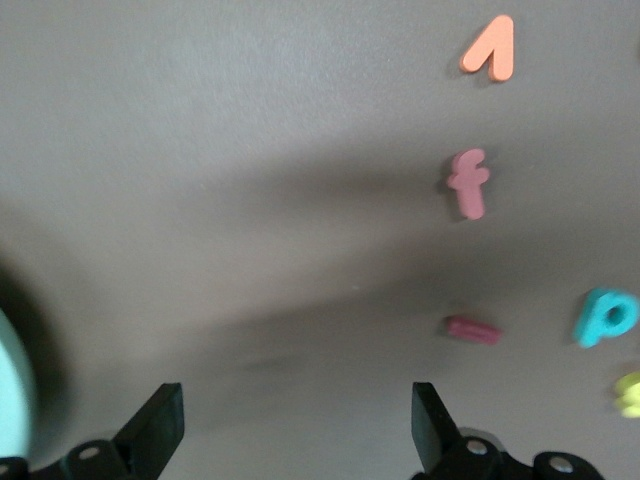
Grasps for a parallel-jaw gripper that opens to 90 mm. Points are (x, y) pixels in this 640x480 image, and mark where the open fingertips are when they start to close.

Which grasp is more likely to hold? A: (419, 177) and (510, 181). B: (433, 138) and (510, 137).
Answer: A

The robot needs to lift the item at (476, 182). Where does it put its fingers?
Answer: [[425, 183], [504, 184]]

